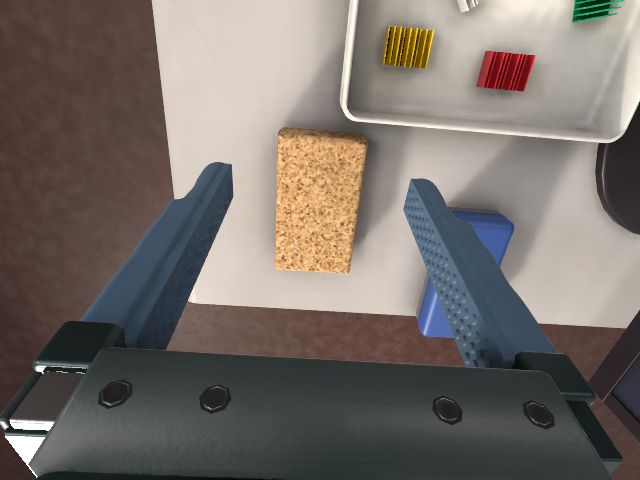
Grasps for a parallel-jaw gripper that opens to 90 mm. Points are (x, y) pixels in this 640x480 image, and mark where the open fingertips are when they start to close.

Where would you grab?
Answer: [[398, 83], [411, 7]]

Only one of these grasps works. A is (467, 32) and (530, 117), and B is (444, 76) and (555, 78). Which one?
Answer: B

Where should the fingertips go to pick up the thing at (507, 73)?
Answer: [[500, 101], [506, 35]]

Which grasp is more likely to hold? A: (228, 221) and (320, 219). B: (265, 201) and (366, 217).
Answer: B

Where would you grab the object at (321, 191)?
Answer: [[264, 196], [368, 202]]

